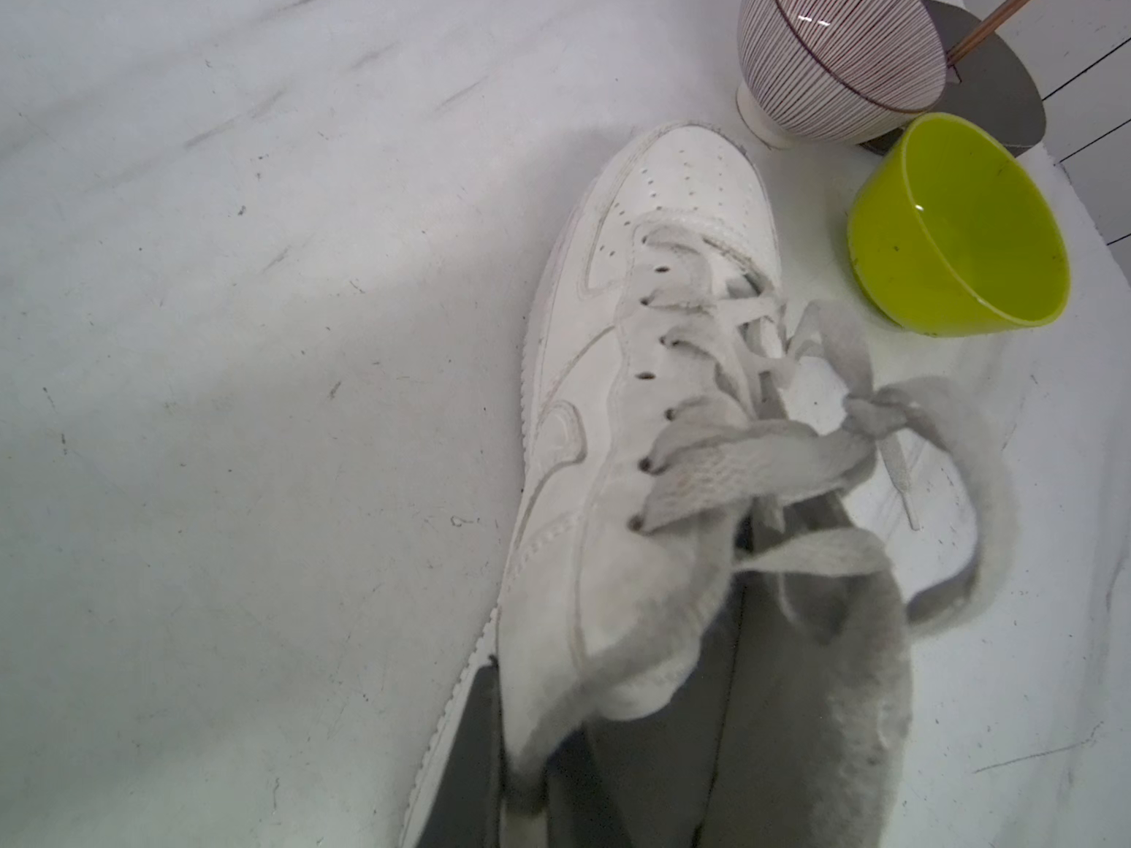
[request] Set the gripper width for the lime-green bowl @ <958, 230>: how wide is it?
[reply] approx. 11 cm
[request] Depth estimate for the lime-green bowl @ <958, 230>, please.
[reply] approx. 29 cm
